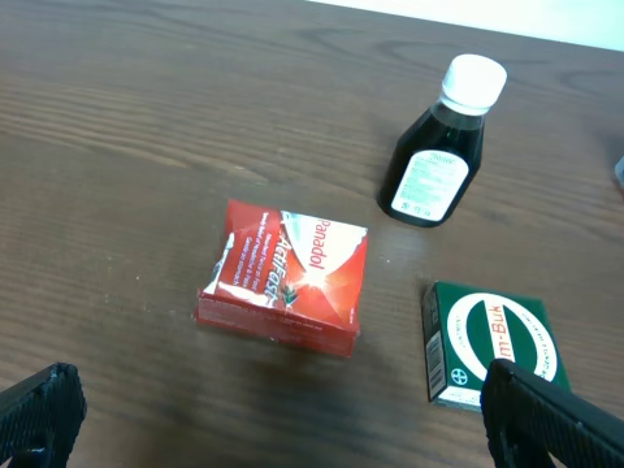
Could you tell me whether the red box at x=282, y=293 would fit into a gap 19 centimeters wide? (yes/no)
Yes
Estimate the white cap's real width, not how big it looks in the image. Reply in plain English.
Approximately 3.0 centimeters.
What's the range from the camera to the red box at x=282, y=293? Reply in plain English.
Maybe 21.7 centimeters.
